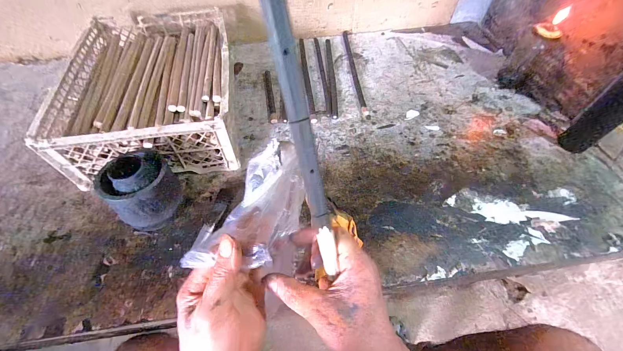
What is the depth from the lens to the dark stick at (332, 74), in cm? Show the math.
Edge pixels: (328, 39), (335, 118)
Real span across the view: about 21.7 cm
Span in pixels = sqrt((335 - 328)^2 + (118 - 39)^2) = 79 px
Focal length: about 270 px
Depth = focal length * real span / span in pixels = 270 * 21.7 / 79 = 74.2 cm
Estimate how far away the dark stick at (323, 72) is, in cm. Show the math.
Edge pixels: (317, 38), (328, 115)
Real span across the view: about 21.2 cm
Span in pixels = sqrt((328 - 317)^2 + (115 - 38)^2) = 78 px
Depth = focal length * real span / span in pixels = 270 * 21.2 / 78 = 73.4 cm
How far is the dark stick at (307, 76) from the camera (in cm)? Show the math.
Edge pixels: (300, 38), (314, 123)
Real span across the view: about 23.3 cm
Span in pixels = sqrt((314 - 300)^2 + (123 - 38)^2) = 86 px
Depth = focal length * real span / span in pixels = 270 * 23.3 / 86 = 73.2 cm
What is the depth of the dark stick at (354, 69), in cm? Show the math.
Edge pixels: (343, 31), (366, 117)
Real span across the view: about 24.6 cm
Span in pixels = sqrt((366 - 343)^2 + (117 - 31)^2) = 89 px
Depth = focal length * real span / span in pixels = 270 * 24.6 / 89 = 74.6 cm
